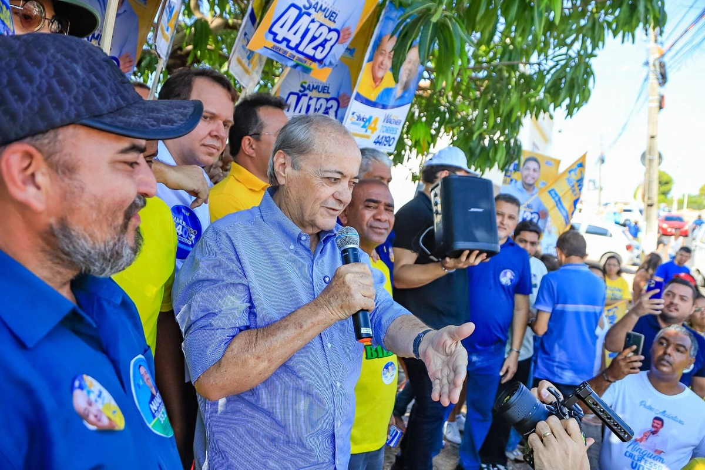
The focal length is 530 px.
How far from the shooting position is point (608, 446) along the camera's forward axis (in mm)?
3150

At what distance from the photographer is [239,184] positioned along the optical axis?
100 inches

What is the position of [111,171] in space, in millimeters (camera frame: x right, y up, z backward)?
(-436, 116, -966)

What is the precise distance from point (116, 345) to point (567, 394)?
3928 millimetres

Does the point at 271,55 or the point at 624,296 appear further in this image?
the point at 624,296

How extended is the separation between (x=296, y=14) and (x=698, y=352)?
3629 mm

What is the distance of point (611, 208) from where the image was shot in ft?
113

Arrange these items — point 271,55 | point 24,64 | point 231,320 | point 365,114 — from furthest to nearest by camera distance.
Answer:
point 365,114 → point 271,55 → point 231,320 → point 24,64

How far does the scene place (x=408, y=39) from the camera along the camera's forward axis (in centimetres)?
309

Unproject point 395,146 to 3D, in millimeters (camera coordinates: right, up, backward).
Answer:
(346, 718, -4324)

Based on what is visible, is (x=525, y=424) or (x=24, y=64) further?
(x=525, y=424)

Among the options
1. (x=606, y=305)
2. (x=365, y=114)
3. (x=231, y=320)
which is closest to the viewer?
(x=231, y=320)

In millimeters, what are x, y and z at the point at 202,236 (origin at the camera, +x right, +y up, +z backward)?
(-467, -5, -1657)

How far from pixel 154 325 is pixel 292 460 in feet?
2.10

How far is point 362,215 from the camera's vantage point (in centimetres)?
275

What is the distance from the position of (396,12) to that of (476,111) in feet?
7.87

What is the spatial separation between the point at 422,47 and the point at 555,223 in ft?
15.8

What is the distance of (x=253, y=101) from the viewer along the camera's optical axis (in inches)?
110

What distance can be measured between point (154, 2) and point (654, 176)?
13.8 m

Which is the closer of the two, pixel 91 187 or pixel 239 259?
pixel 91 187

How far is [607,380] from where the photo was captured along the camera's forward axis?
3344 millimetres

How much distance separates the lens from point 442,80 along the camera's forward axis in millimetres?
3188

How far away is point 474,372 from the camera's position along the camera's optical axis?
3867 mm
